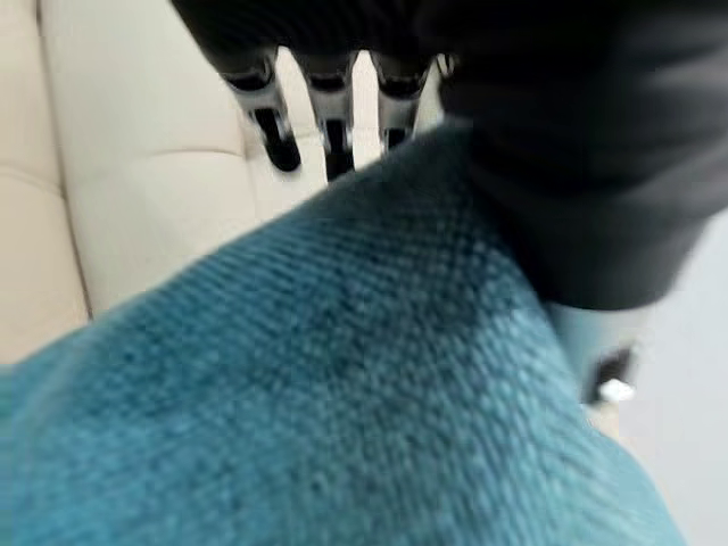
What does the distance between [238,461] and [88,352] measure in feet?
0.134

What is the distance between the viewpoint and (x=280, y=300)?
0.070 m

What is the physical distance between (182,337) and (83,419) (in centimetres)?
2.2

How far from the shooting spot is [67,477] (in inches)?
2.43

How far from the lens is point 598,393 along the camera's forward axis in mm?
80

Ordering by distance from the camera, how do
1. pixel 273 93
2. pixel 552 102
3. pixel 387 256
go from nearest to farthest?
pixel 552 102
pixel 387 256
pixel 273 93

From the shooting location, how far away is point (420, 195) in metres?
0.070

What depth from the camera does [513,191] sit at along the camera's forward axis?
60 millimetres

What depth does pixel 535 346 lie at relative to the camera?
0.057 m

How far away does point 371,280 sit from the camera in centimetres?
6.8

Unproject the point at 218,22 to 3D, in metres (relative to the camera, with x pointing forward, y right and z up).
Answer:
(0.068, -0.029, 0.052)

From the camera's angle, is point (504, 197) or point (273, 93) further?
point (273, 93)

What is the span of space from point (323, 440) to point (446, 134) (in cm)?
6.5

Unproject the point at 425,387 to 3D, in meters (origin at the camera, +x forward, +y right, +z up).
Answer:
(0.058, 0.009, -0.015)

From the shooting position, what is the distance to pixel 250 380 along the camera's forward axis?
0.216 feet

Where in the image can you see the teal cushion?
(320, 398)

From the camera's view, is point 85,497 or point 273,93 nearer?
point 85,497
